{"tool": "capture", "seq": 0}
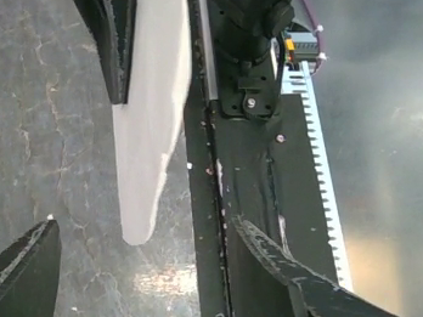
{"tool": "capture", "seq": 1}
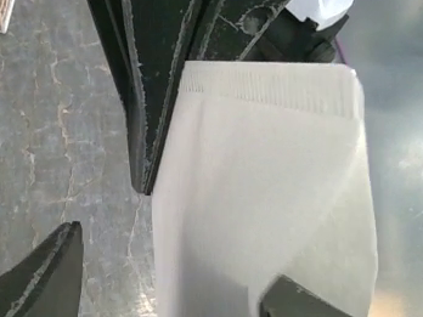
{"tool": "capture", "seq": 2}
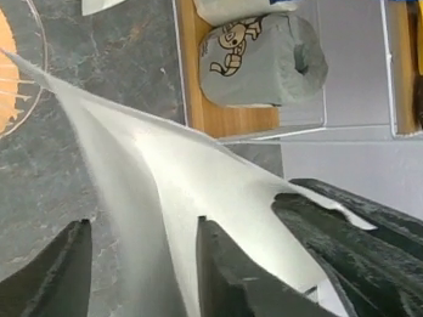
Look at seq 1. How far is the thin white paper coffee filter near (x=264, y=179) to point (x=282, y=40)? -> Around 42 centimetres.
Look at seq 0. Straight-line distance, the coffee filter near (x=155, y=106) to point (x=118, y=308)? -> About 37 centimetres, straight-line.
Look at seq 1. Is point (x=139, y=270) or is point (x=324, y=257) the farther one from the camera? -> I'd go with point (x=139, y=270).
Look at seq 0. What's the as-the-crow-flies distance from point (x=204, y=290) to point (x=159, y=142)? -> It's about 38 centimetres.
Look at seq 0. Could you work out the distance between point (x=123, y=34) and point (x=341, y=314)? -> That's roughly 15 centimetres.
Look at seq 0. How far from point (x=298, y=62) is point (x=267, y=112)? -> It comes to 9 centimetres.
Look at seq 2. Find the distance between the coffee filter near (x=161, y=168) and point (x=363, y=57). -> About 66 centimetres.
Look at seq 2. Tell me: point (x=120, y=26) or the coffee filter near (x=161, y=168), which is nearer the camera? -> Going with the coffee filter near (x=161, y=168).
